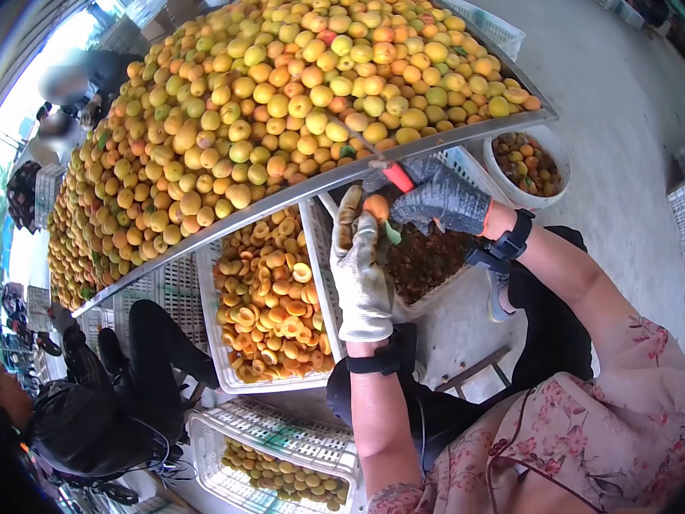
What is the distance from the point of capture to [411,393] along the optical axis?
33.5 centimetres

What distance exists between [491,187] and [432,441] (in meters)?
0.540

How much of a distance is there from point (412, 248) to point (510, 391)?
0.465 m

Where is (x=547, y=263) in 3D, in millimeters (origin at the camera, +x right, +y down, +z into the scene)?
(244, 11, 244)

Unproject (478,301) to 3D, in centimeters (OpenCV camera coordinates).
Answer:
(41.1, 14.0, 71.8)

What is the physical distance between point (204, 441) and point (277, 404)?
314mm

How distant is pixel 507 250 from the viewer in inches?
10.28

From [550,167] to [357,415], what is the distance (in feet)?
2.487

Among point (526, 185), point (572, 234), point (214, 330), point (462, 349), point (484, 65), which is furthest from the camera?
point (462, 349)

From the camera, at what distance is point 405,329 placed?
33.6 cm

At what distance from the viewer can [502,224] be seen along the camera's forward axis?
25.5 centimetres

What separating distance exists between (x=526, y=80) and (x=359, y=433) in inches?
26.94

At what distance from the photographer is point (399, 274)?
75.7 cm

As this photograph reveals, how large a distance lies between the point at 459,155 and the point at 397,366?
503mm

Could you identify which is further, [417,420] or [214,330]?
[214,330]

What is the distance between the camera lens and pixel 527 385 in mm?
363

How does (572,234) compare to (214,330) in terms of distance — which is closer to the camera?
(572,234)

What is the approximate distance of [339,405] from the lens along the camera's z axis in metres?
0.348

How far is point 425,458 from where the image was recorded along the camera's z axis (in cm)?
32.4

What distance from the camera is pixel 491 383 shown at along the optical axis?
0.662 metres

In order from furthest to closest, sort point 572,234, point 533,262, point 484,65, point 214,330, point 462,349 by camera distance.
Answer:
point 462,349 > point 214,330 > point 484,65 > point 572,234 > point 533,262

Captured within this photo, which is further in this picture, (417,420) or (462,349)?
(462,349)

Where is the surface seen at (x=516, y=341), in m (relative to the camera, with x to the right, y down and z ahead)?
(0.537, 0.273, 0.662)
